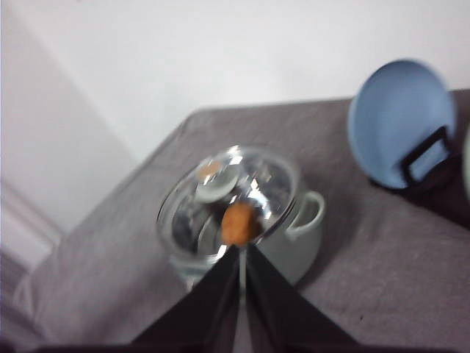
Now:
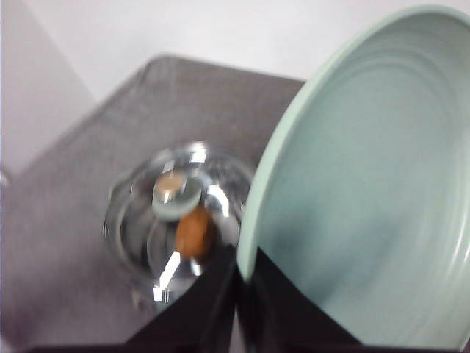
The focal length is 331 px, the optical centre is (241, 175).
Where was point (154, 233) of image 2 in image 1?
[205, 233]
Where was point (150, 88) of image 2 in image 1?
[190, 135]
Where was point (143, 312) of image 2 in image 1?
hidden
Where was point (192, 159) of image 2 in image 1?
[230, 163]
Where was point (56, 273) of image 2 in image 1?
[117, 294]
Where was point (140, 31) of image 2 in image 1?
[178, 94]
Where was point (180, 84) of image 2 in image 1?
[215, 127]
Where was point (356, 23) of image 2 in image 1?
[361, 33]
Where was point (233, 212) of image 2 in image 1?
[273, 210]
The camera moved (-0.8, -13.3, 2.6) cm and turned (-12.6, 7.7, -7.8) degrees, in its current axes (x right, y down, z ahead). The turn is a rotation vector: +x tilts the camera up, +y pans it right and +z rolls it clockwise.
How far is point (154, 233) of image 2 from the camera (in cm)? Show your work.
Match in image 1: (205, 233)
Lens distortion: small
Without the rotation = (205, 233) rotated by (12.6, -7.7, 7.8) degrees = (157, 152)
Shift in y = 152 − 233 = -81 px
Pixels from centre = 152 − 175 = -23 px
Depth = (focal length × move down − pixels from centre × move ahead) / shift = (331 × (-13.3) − (-23) × 2.6) / (-81) = (-4402.3 − (-59.8)) / (-81) = -4342.5 / (-81) = 53.6 cm
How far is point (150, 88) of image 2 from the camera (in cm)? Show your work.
Match in image 1: (190, 135)
Lens distortion: small
Without the rotation = (190, 135) rotated by (12.6, -7.7, 7.8) degrees = (151, 45)
Shift in y = 45 − 88 = -43 px
Pixels from centre = 45 − 175 = -130 px
Depth = (focal length × move down − pixels from centre × move ahead) / shift = (331 × (-13.3) − (-130) × 2.6) / (-43) = (-4402.3 − (-338)) / (-43) = -4064.3 / (-43) = 94.5 cm
